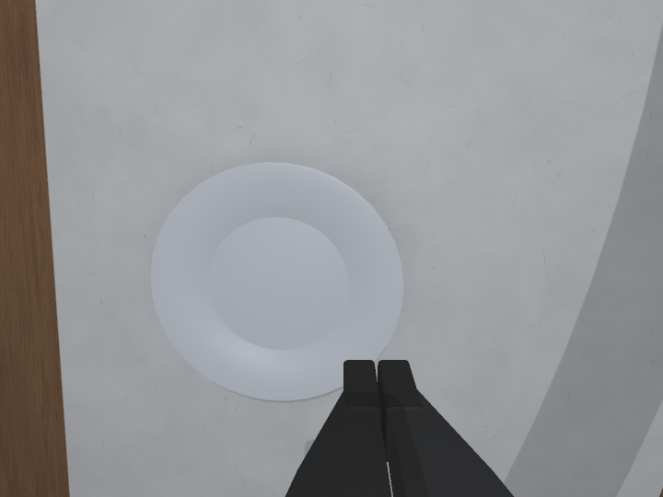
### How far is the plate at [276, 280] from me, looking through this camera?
approximately 37.7 centimetres

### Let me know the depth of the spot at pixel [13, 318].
approximately 119.7 centimetres

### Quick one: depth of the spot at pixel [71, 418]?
approximately 42.5 centimetres

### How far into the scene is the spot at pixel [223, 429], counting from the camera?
approximately 42.4 centimetres

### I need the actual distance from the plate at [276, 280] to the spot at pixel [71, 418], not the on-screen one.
approximately 26.0 centimetres

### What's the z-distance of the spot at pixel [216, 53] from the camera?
approximately 33.3 centimetres

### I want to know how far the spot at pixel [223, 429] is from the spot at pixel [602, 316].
approximately 37.6 centimetres

